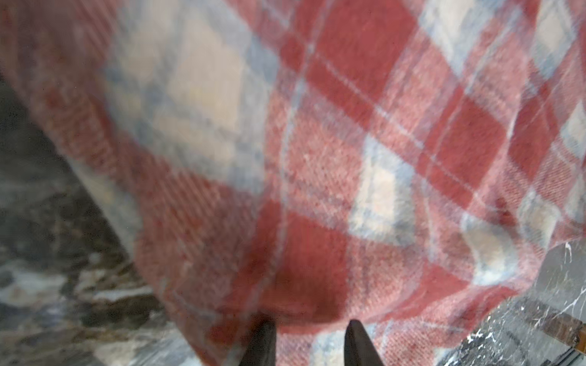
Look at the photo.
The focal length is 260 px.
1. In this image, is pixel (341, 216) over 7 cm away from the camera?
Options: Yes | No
Yes
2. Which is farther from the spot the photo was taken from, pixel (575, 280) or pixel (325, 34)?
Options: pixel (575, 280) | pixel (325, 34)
pixel (575, 280)
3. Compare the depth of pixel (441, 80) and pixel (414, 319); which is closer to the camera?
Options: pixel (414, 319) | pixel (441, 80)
pixel (441, 80)
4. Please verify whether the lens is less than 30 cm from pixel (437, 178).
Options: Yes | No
Yes
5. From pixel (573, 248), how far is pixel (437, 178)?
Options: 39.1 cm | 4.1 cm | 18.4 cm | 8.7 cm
39.1 cm
